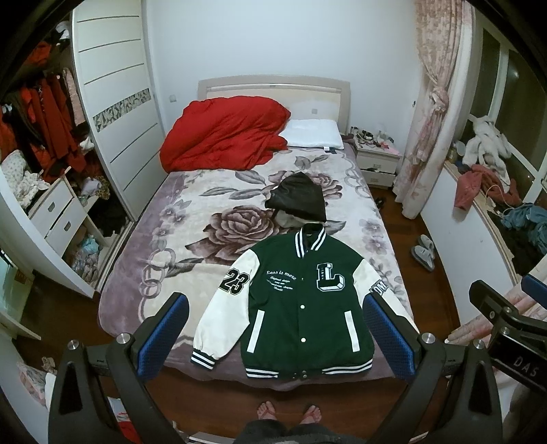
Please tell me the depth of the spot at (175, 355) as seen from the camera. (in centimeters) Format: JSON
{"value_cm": 61.4}
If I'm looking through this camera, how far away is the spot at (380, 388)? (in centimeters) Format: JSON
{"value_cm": 88.2}
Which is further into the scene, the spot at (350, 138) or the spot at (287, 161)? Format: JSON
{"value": "spot at (350, 138)"}
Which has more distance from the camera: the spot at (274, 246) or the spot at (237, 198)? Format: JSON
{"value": "spot at (237, 198)"}
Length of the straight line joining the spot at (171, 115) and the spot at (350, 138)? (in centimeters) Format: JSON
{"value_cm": 177.8}
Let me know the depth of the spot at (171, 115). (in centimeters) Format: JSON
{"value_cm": 166.2}
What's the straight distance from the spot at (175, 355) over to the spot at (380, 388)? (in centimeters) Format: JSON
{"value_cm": 111.4}
